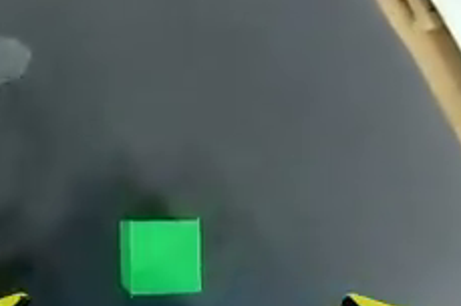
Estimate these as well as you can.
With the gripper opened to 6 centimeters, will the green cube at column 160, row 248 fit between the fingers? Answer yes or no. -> yes
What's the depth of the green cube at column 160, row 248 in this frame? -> 16.3 centimeters
